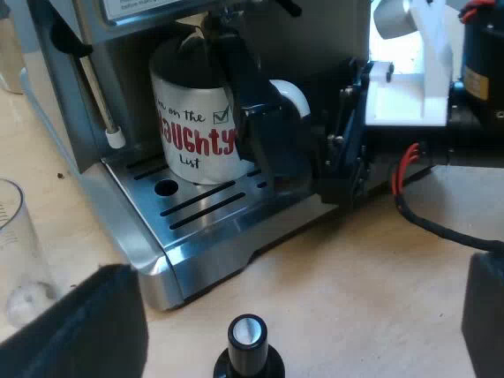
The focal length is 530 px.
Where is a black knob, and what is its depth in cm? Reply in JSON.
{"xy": [248, 356], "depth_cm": 32.8}
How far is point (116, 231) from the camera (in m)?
0.402
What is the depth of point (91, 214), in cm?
47.8
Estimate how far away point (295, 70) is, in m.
0.517
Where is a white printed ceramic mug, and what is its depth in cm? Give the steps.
Position in the image: (197, 126)
Edge pixels: (163, 44), (218, 183)
Size in the image = √((218 - 163)² + (183 - 44)²) = 149 px
True size ≈ 11.3 cm
Distance from the camera = focal length × true size / size in the image = 530 × 11.3 / 149 = 40.2 cm
